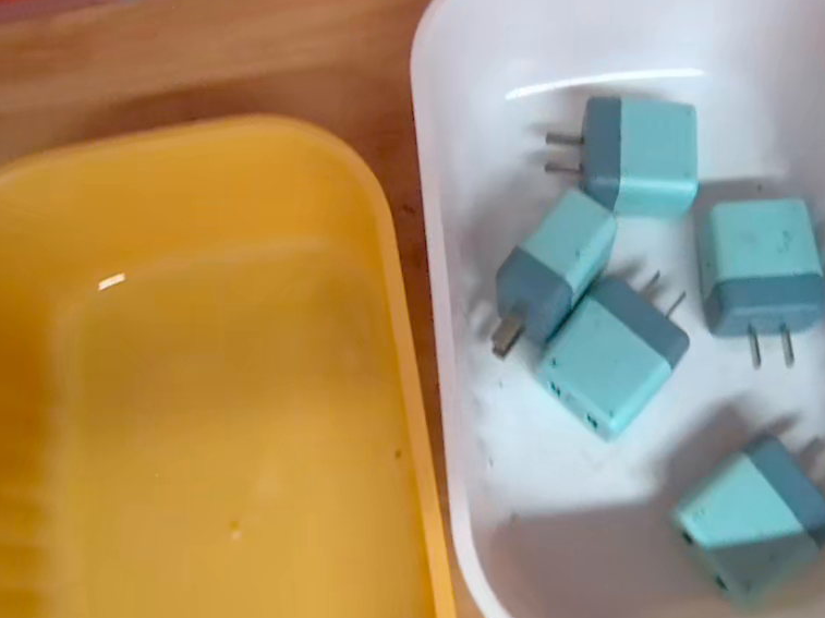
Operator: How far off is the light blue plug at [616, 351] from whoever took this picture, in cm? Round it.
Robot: 27 centimeters
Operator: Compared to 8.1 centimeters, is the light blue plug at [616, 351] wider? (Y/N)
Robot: N
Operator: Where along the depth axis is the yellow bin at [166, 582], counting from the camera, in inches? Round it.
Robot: 11 inches
